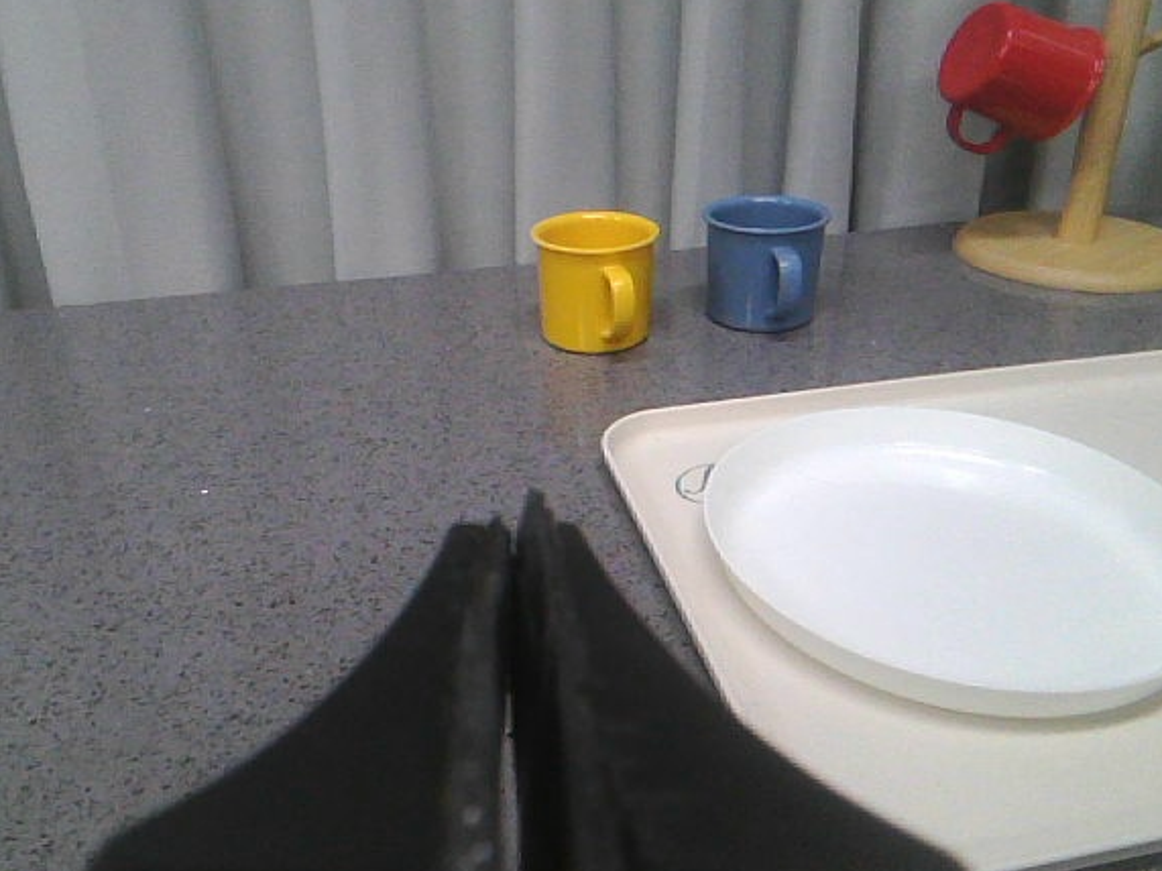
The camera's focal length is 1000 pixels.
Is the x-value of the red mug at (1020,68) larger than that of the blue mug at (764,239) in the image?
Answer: yes
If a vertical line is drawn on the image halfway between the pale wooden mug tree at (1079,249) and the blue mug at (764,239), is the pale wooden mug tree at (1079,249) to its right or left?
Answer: right
